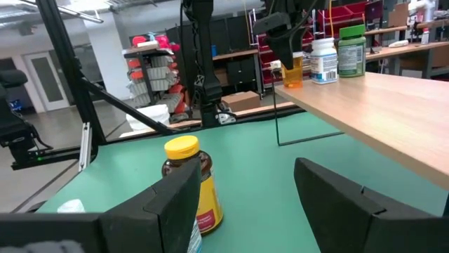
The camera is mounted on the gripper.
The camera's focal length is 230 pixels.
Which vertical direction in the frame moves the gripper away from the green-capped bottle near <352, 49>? down
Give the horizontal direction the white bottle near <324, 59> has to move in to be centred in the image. left
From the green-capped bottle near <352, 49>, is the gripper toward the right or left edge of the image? left
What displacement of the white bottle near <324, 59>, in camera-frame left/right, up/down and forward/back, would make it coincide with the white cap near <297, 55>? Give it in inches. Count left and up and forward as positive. +1.5, +0.7, +1.3
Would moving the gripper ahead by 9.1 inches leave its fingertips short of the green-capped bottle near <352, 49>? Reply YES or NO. YES.
